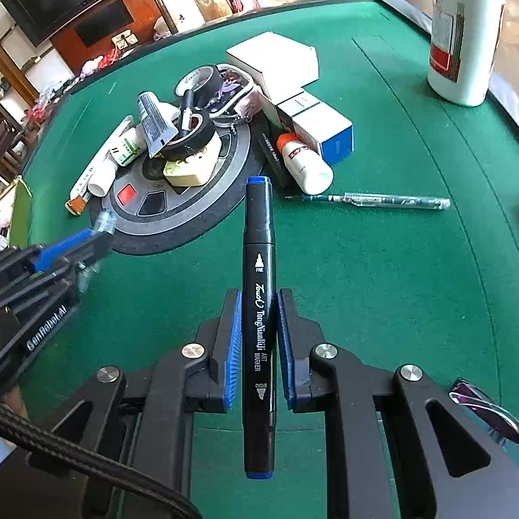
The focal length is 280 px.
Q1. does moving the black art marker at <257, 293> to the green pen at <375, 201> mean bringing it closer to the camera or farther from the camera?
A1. farther

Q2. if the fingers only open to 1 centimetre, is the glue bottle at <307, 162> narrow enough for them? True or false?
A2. false

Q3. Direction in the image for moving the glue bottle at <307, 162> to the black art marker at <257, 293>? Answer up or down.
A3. down

